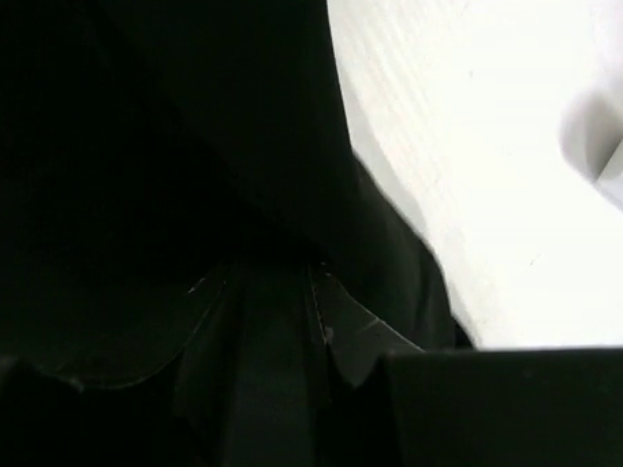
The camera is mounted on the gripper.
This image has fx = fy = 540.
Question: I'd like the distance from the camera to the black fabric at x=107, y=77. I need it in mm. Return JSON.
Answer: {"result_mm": 143}

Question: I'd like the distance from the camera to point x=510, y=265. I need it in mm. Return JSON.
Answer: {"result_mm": 240}

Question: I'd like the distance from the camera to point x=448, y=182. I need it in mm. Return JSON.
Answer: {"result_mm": 210}

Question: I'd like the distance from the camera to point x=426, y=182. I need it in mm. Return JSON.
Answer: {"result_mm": 205}

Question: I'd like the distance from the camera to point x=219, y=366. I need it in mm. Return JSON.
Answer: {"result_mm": 98}

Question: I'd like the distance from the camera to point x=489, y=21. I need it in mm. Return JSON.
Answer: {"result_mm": 191}

